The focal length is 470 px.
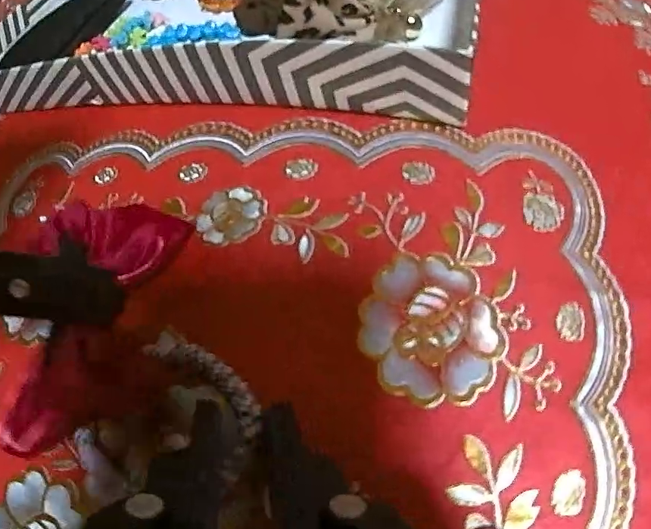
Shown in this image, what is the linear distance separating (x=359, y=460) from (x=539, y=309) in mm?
73

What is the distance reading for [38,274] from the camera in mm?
102

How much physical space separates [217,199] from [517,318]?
0.382ft

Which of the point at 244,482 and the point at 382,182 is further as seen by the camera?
the point at 382,182

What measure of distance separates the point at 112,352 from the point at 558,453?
0.140 metres

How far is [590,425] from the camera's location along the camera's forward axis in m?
0.116

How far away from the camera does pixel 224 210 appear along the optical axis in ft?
0.561

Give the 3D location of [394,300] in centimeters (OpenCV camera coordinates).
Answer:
(2.2, 1.1, 14.4)

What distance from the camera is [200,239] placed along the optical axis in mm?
165

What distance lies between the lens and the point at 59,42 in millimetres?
236

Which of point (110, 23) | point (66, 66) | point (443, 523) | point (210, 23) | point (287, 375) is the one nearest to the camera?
point (443, 523)

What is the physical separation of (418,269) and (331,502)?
0.087 m

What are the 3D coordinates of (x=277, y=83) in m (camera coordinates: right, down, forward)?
(-0.018, -0.076, 0.183)

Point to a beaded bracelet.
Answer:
(225, 377)

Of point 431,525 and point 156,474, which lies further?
point 431,525

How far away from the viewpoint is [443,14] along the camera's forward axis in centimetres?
22.3

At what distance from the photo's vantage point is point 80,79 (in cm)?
20.2

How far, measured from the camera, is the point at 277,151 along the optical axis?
184 mm
